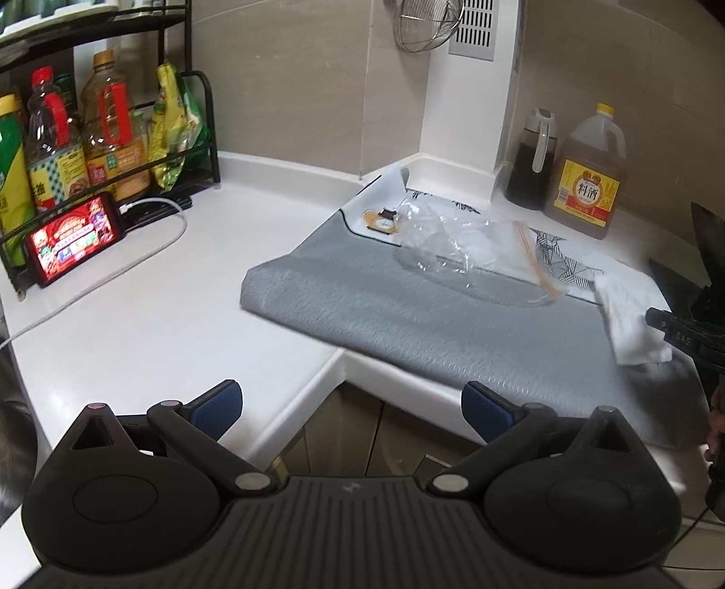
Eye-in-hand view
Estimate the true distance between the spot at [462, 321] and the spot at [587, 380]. 13.5 centimeters
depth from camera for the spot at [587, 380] 24.6 centimeters
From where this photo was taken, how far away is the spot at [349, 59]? 35.3 centimeters
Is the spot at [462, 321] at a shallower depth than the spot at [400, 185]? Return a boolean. True
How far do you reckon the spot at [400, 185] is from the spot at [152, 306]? 38.8 centimeters
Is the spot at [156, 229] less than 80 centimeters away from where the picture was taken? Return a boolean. True
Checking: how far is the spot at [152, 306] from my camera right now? 30.8 centimeters
